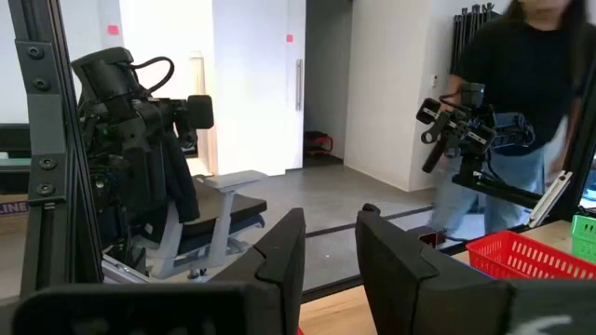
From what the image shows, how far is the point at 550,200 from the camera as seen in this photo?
645 mm

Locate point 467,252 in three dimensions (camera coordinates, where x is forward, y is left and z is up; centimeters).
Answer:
(51.9, -28.2, -14.7)

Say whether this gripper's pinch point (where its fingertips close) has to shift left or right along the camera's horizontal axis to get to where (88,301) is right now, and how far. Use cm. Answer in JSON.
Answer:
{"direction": "left", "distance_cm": 3.5}

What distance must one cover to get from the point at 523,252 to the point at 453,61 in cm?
271.1

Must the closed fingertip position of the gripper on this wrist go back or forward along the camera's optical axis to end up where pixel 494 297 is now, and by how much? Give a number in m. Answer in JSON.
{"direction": "back", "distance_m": 0.068}

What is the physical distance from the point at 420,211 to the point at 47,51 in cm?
262.8

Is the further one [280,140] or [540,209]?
[280,140]

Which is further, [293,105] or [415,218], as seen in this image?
[293,105]

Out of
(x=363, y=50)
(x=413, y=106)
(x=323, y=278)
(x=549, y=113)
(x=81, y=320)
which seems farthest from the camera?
(x=363, y=50)

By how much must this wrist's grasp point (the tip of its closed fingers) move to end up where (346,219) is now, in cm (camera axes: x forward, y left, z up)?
(221.4, -31.9, -37.4)

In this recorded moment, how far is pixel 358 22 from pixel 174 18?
1.810 m

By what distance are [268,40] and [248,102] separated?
2.110ft

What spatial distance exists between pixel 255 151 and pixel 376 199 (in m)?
1.318

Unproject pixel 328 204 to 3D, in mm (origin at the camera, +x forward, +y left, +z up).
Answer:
(2604, -209, -312)

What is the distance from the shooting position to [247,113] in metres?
3.022

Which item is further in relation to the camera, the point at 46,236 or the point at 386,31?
the point at 386,31

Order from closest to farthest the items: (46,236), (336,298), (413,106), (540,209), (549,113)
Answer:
(46,236), (336,298), (540,209), (549,113), (413,106)

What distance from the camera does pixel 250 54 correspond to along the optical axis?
290.3 cm

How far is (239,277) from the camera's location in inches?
2.33

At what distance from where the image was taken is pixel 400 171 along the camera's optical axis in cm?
301.8

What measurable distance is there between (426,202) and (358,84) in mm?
1451

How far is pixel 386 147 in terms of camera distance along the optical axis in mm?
3108

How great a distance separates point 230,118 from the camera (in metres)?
2.951

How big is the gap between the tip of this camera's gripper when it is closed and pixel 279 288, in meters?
0.055

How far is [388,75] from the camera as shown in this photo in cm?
297.0

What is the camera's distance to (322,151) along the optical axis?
3915mm

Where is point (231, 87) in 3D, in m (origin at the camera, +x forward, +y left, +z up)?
(2.888, 0.694, 0.776)
